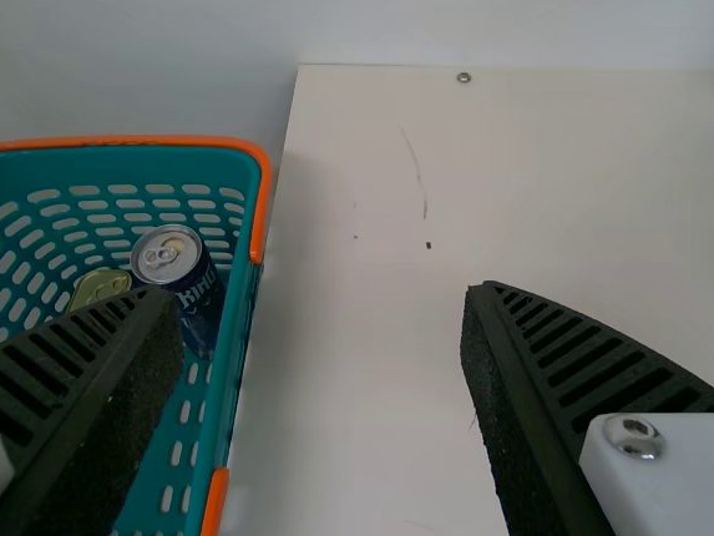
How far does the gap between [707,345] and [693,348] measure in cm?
1.0

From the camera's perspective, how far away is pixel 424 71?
19.30 inches

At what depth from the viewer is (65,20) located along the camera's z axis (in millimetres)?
469

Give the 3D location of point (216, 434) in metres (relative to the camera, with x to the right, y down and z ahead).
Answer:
(-0.072, 0.085, 0.250)

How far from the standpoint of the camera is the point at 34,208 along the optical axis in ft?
1.41

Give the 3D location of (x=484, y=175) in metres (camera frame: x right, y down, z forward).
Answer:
(0.110, -0.081, 0.420)

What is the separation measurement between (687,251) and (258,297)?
1.090 feet

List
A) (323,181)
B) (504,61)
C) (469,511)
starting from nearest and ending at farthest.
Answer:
1. (469,511)
2. (323,181)
3. (504,61)

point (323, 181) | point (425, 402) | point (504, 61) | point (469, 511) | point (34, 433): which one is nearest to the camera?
point (34, 433)

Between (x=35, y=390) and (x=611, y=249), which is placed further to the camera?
(x=611, y=249)

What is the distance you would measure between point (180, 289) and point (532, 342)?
316mm

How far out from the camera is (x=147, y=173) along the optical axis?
0.41 metres

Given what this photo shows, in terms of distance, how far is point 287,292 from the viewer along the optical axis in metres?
0.37

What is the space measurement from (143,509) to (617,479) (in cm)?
45.4

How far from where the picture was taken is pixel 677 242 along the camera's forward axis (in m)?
0.38

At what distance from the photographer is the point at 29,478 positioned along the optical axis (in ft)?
0.22

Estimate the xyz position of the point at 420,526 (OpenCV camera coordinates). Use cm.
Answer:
(3.7, 15.0, 28.5)

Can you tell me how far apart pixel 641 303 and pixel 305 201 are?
0.27 meters

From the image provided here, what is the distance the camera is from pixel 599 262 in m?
0.37

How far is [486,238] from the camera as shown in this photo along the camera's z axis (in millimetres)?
386

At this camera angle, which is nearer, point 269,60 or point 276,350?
point 276,350

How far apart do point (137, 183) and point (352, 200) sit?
0.626ft

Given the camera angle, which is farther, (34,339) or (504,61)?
(504,61)
